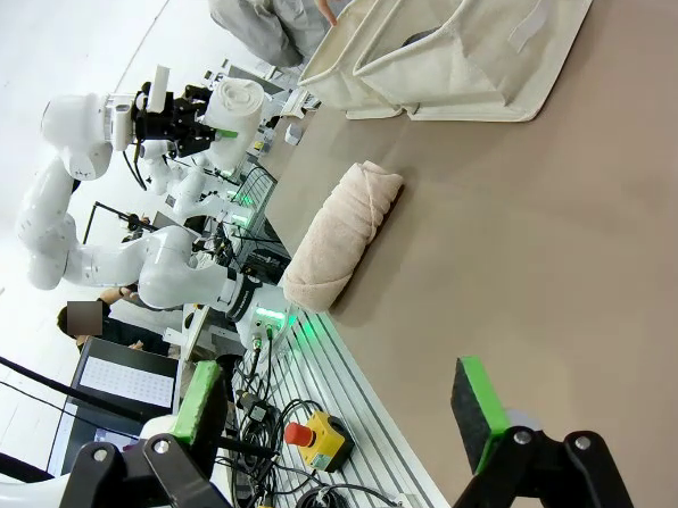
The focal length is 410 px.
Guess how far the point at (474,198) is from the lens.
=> Approx. 41.5 centimeters
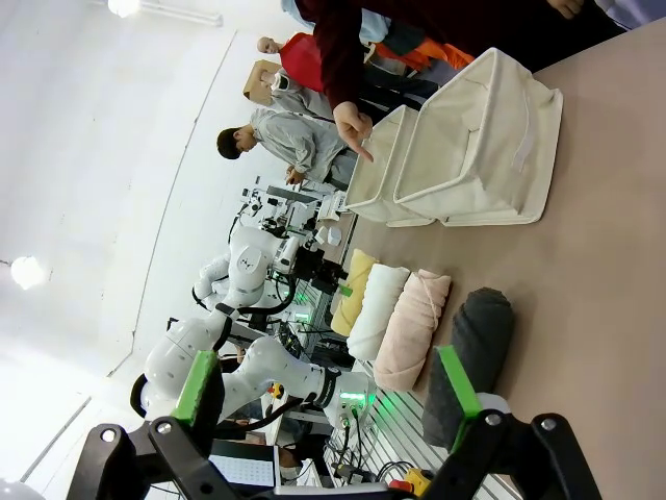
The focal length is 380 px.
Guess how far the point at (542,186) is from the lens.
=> Approx. 45.7 centimeters
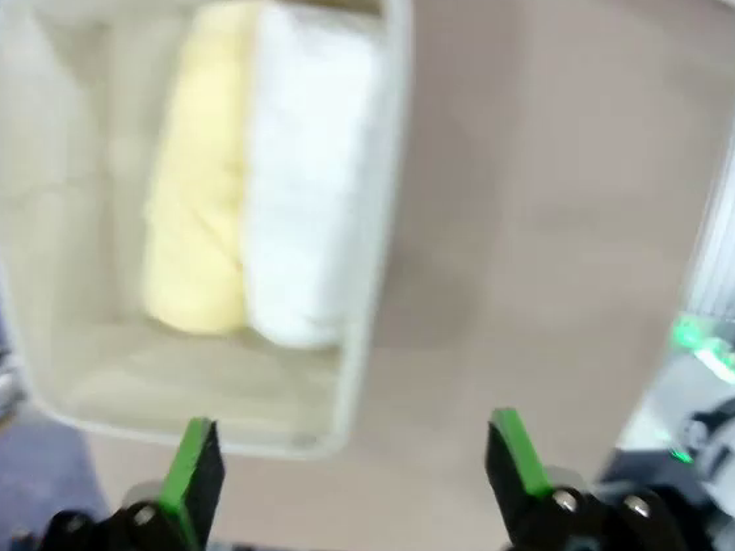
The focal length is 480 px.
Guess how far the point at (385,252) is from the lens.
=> Approx. 37.5 centimeters
